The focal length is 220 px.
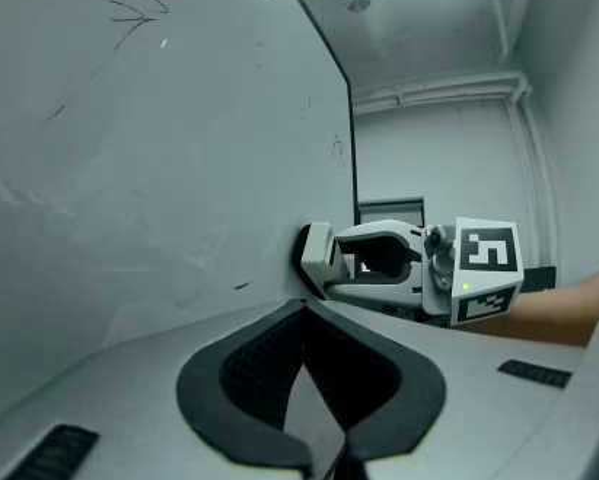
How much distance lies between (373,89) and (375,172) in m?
0.956

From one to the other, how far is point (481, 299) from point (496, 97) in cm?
288.0

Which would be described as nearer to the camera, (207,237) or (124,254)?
(124,254)

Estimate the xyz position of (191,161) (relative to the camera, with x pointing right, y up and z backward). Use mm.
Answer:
(-69, 47, -124)

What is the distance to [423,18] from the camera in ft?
3.983

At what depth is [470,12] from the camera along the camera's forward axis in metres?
1.024

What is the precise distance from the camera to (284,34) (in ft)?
0.670

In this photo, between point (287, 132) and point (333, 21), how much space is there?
218.2cm

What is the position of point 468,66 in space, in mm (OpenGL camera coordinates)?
(1892, 1782, -1550)

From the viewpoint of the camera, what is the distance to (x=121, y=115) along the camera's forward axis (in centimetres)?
8.2

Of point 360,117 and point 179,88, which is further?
point 360,117

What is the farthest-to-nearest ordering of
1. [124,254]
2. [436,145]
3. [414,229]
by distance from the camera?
[436,145]
[414,229]
[124,254]

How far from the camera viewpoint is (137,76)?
83mm

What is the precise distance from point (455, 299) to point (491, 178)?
8.419 feet

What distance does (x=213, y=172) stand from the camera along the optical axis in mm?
141

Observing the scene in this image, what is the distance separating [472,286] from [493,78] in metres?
2.743

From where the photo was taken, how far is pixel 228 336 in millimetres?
82

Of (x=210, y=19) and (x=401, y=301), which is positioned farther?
(x=401, y=301)

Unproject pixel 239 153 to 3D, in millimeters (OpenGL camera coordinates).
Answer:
(-48, 67, -161)

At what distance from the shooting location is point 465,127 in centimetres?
185.9

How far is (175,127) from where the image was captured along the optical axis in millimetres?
110

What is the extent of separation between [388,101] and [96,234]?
264.1cm

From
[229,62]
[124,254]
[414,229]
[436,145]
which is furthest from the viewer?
[436,145]
